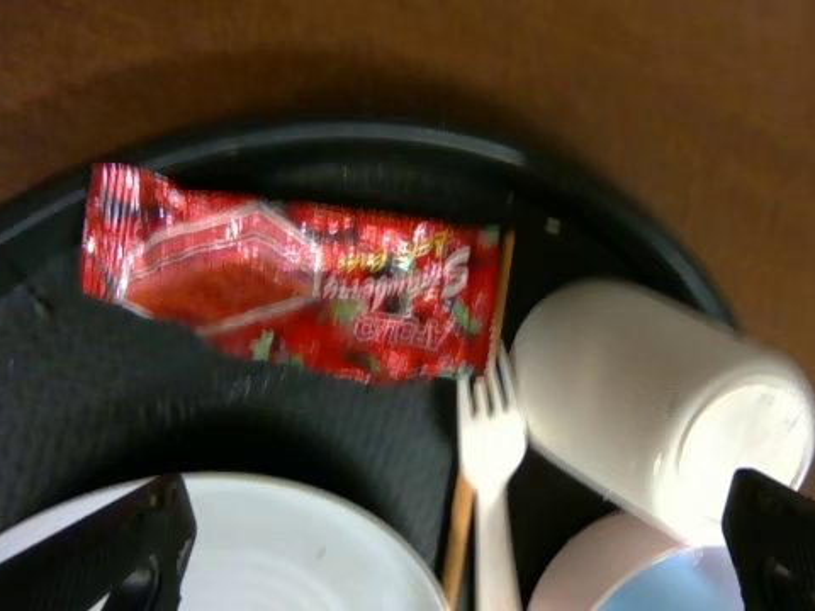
Along the gripper's pointing direction, how far is the fingertip plane from the wooden stick at (462,511)? Give it in millimetres.
Answer:
88 mm
sideways offset the red wrapper at (301,289) vs gripper
Give it in millimetres.
Answer:
52 mm left
Is my end effector aligned on the bowl at (598,569) inside 51 mm?
Answer:
No
Give the along-axis distance from the fingertip plane to the plate at (277,543). Give it in millimetres.
Answer:
68 mm
After going 50 mm forward, am I still short of the bowl at (598,569)?
Answer:
Yes
how much further forward from fingertips to the red wrapper at (301,289)
Give it in millimetres.
Answer:
92 mm
